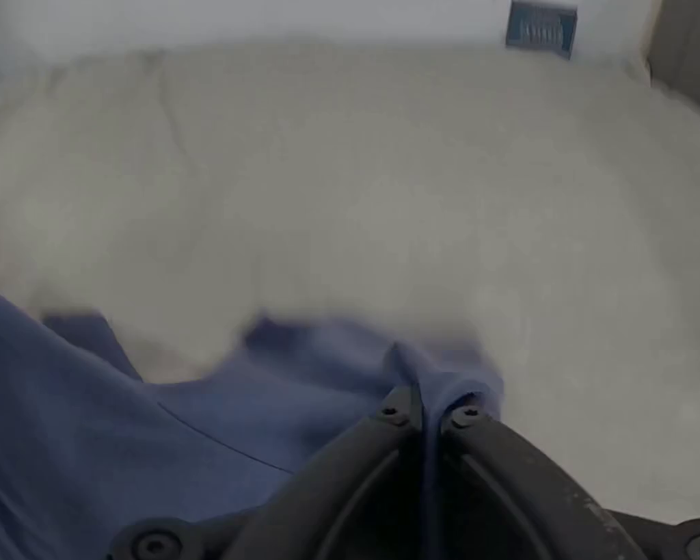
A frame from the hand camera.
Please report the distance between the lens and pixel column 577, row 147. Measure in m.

roughly 0.414 m

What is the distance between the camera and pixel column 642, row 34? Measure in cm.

roughly 62.8 cm

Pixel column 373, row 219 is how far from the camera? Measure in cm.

roughly 35.2 cm

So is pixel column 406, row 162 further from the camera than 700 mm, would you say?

no

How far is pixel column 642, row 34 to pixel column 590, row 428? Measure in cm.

roughly 98.9 cm

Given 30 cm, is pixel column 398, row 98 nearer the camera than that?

no

